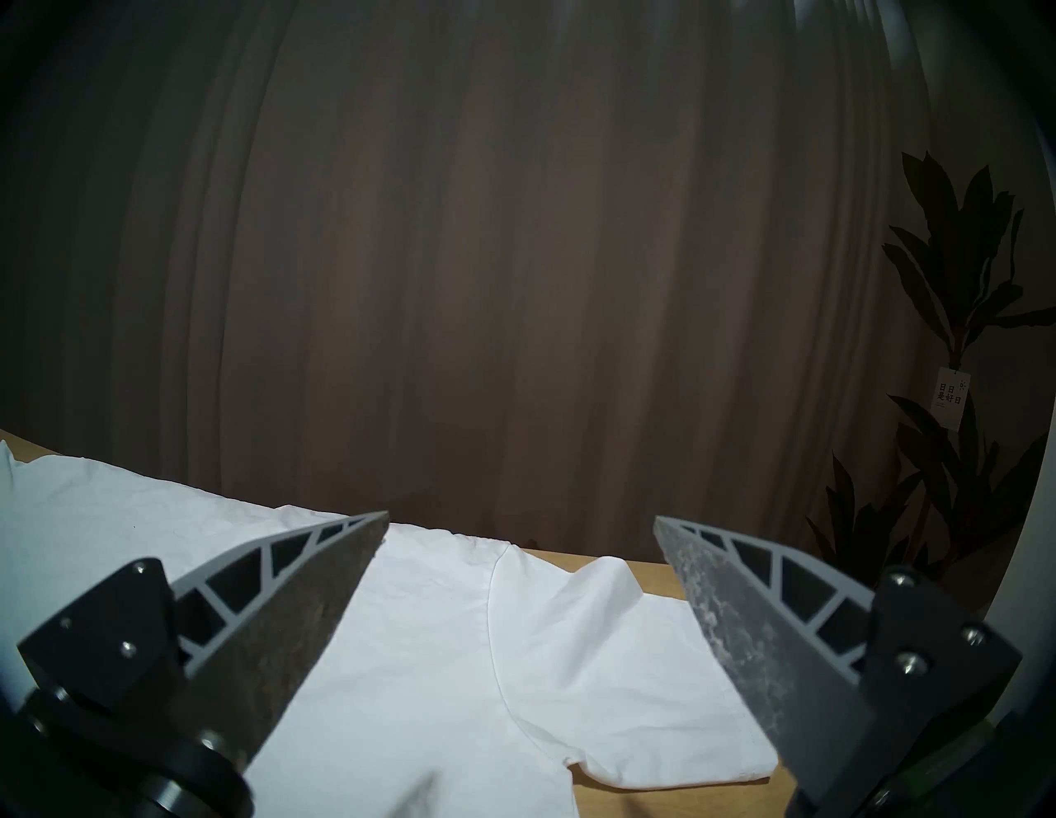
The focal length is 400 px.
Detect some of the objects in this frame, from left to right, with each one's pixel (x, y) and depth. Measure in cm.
white t-shirt: [461, 676]; 22.0 cm
grey curtain: [570, 275]; 88.8 cm

